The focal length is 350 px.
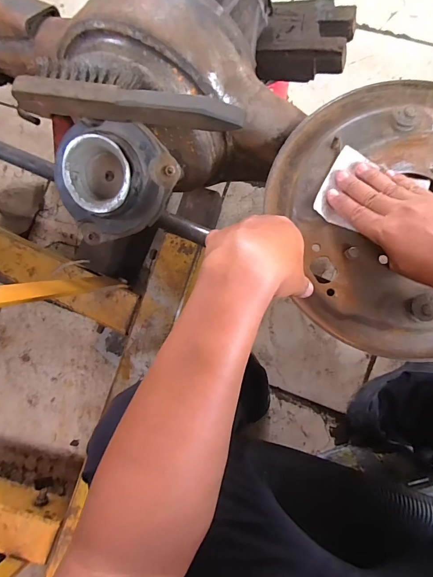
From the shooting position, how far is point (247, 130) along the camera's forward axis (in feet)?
1.336

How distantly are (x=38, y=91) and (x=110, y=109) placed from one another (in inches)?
2.75

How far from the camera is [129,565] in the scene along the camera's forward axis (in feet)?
0.661

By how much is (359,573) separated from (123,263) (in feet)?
1.861

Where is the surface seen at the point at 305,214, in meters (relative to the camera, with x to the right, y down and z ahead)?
(0.098, -0.082, 0.382)

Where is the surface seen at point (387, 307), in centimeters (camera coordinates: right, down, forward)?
(17.9, 2.0, 36.7)

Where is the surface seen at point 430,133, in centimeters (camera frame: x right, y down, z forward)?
(23.3, -17.0, 38.0)

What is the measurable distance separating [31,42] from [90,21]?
0.435 ft

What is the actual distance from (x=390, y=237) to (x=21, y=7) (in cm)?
50.8

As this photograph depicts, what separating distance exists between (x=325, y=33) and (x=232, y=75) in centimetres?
27.5

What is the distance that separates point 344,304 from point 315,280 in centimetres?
4.0

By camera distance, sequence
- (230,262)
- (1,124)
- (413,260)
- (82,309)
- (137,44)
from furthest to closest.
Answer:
(1,124) → (82,309) → (137,44) → (413,260) → (230,262)

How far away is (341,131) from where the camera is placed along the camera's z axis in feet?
1.261

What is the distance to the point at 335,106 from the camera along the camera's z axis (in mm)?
402

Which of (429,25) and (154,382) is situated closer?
(154,382)

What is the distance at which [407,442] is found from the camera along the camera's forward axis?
0.558 meters

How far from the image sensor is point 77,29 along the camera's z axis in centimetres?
37.2

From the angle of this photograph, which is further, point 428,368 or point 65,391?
point 65,391

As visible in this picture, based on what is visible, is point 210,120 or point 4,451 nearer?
point 210,120

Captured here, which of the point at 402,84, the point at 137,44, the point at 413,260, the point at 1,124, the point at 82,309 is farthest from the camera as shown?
the point at 1,124

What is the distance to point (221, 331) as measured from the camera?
0.737ft

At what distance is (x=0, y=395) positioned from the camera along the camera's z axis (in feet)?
2.461

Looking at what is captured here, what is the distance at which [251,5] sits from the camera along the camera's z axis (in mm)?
488
